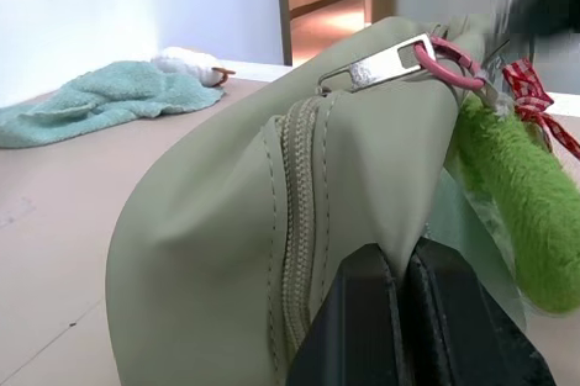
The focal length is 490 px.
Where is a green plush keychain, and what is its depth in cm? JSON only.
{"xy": [501, 165], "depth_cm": 12.5}
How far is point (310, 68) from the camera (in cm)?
12.9
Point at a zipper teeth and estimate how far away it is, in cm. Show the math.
Position in the image: (295, 128)
Opposite edges: (290, 340), (299, 102)
Span in the image = sqrt((299 - 290)^2 + (340 - 102)^2) = 238 px
Actual span ≈ 5.4 cm
Depth = focal length * actual span / span in the image = 490 * 5.4 / 238 = 11.1 cm
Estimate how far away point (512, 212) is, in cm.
11.8
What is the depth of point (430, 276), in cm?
7.5
